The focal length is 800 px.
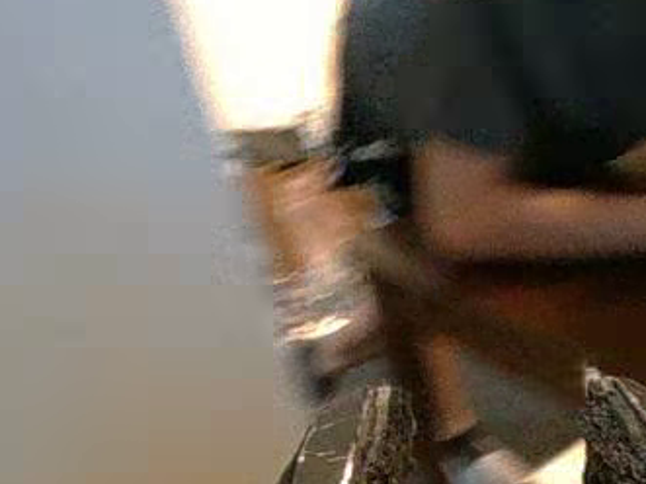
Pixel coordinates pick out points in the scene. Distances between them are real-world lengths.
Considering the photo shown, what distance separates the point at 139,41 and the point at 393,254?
0.402m

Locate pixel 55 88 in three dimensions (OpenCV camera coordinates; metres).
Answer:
(-0.138, -0.079, 0.440)

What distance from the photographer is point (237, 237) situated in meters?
0.506

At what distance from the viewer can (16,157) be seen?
43.7 centimetres

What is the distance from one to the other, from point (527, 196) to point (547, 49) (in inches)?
4.77

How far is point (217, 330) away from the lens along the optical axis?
1.677 ft

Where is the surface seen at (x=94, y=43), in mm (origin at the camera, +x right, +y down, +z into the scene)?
(-119, -103, 446)

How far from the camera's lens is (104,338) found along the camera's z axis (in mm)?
478

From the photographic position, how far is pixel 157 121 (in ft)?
1.540

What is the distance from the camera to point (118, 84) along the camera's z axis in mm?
455

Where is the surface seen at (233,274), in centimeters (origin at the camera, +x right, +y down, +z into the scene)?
(-5.5, 2.1, 50.9)

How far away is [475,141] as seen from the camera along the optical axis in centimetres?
68.5

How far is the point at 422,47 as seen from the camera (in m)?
0.693

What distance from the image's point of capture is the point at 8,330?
1.487 feet
